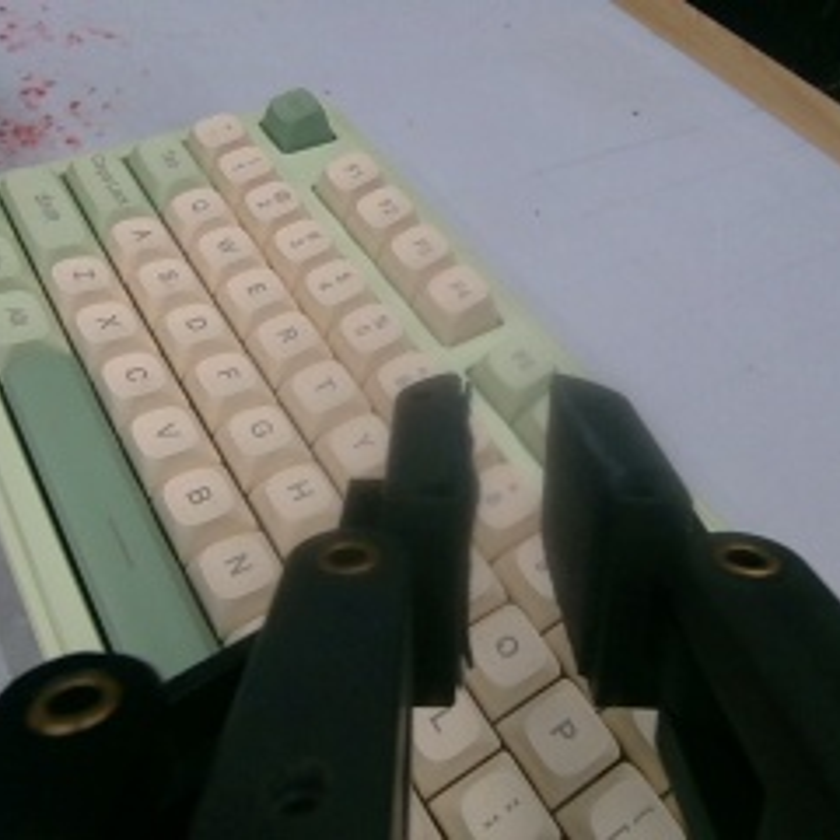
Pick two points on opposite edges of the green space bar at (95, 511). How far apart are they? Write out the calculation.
Physical size ≈ 1.7 cm
Opposite edges: (59, 529), (138, 491)
Size in pixels = √((138 - 59)² + (529 - 491)²) = 88 px
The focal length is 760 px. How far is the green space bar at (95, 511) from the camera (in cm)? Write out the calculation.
Depth = focal length × physical size / size in pixels = 760 × 1.7 / 88 = 14.7 cm
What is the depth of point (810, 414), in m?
0.254
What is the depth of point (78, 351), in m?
0.189
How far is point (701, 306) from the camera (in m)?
0.280
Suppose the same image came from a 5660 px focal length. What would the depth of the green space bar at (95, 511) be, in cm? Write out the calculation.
Depth = focal length × physical size / size in pixels = 5660 × 1.7 / 88 = 109.3 cm
